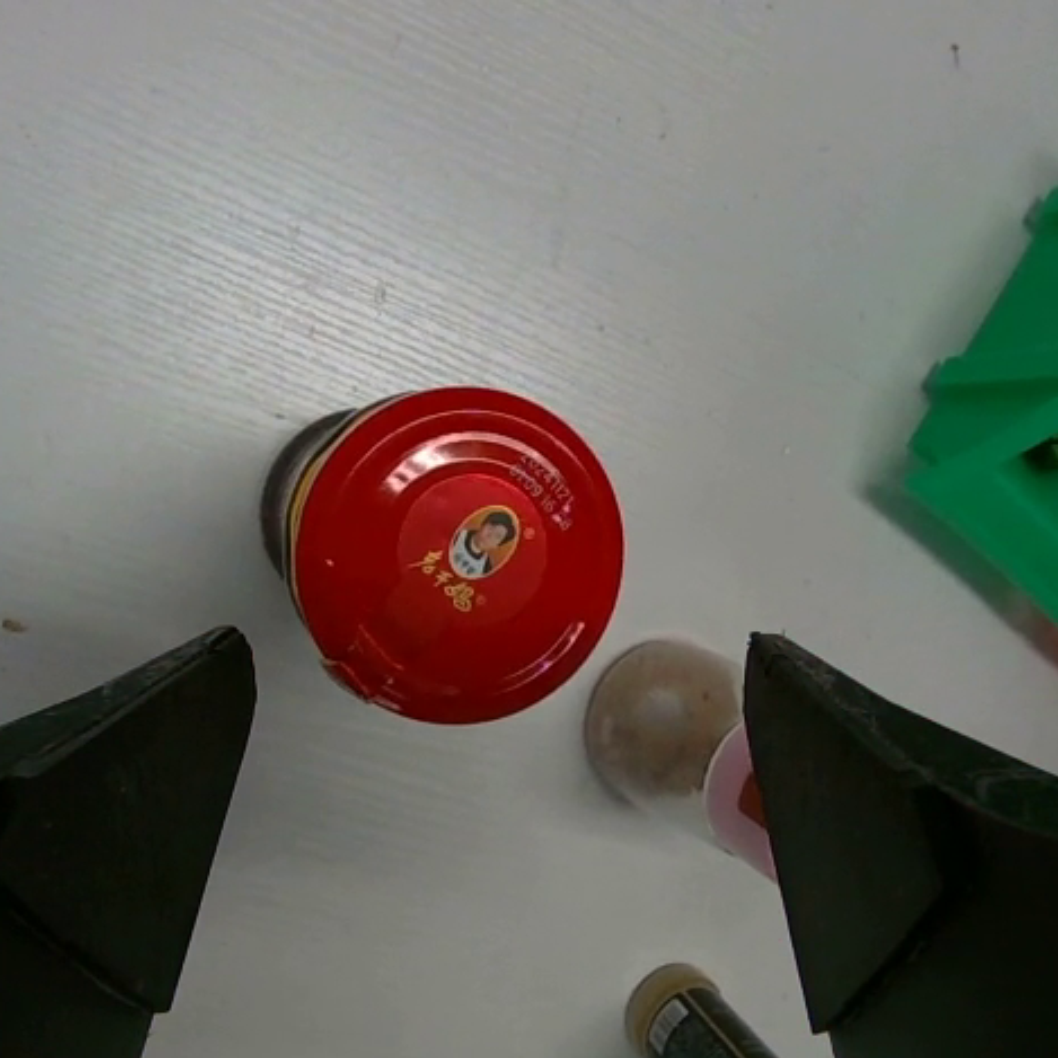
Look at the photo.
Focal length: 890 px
narrower than 1 inch, the red-lidded jar at [445, 529]? Answer yes or no.
=> No.
How far is the red-lidded jar at [445, 529] from where the picture was taken? (in inches) Reply in plain English.
=> In this image, the depth of the red-lidded jar at [445, 529] is roughly 6.5 inches.
